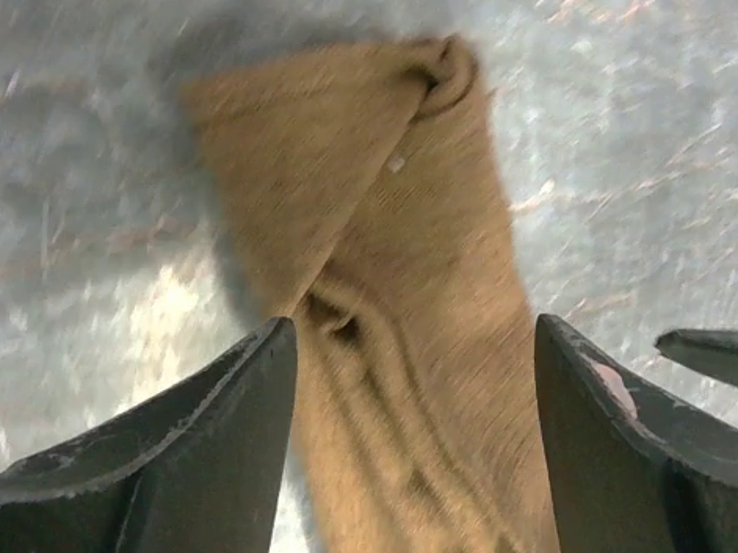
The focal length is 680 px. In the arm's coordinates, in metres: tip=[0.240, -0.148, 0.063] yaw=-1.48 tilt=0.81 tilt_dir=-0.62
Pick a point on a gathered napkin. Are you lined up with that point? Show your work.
Gathered napkin: at (343, 129)
Spot straight below the gripper: (337, 283)
Offset right in the picture ≈ 0.003 m
Offset up in the picture ≈ 0.040 m
Picture right, in the arm's axes = (cos(yaw), sin(yaw)) = (cos(-1.48), sin(-1.48)) = (0.091, -0.996)
Picture up, in the arm's axes = (-sin(yaw), cos(yaw)) = (0.996, 0.091)
Move = offset right × picture right + offset up × picture up = 0.003 × (0.091, -0.996) + 0.040 × (0.996, 0.091) = (0.040, 0.001) m
Goal = tip + move = (0.240, -0.148) + (0.040, 0.001) = (0.280, -0.147) m
Distance to move = √(0.040² + 0.001²) = 0.040 m
Lined up (within 0.02 m)? 0.040 ≥ 0.02, so no
